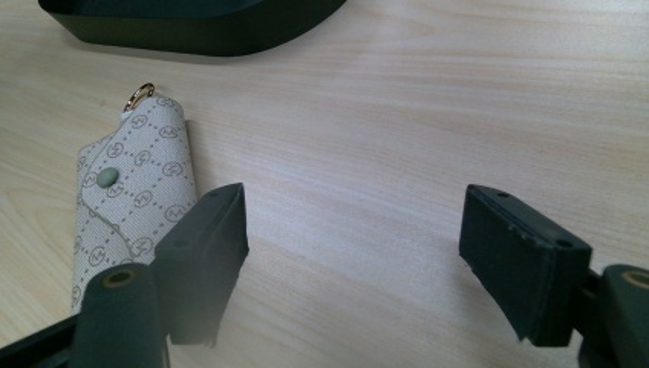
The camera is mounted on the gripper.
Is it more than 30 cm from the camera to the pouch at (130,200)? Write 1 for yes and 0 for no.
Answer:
0
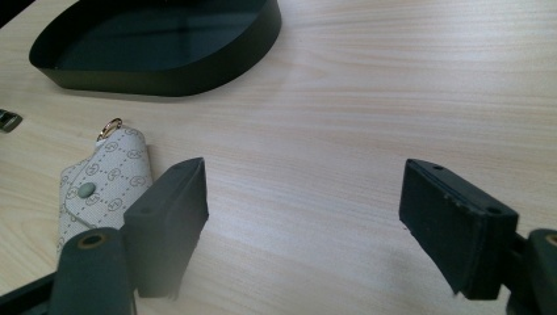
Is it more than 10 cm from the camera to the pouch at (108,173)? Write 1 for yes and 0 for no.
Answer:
1
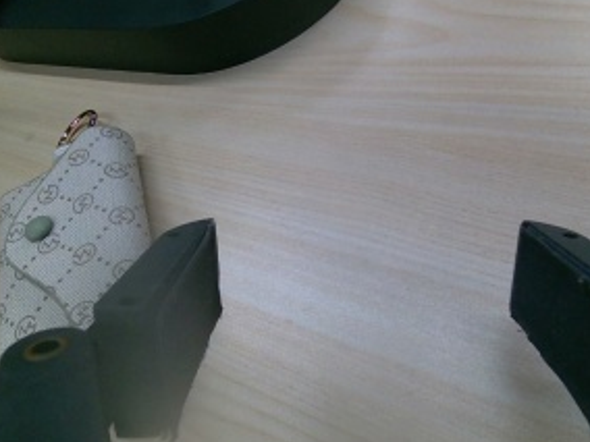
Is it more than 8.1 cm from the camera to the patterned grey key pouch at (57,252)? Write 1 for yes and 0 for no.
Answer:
1
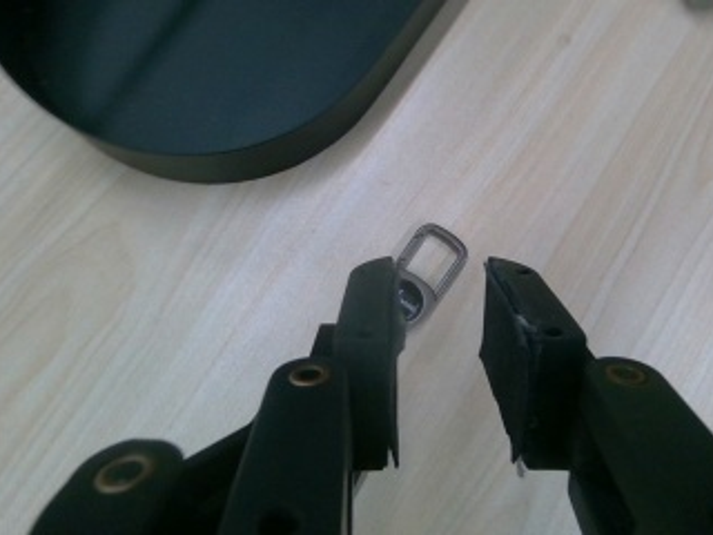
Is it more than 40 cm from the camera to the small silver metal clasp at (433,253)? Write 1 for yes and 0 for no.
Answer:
0
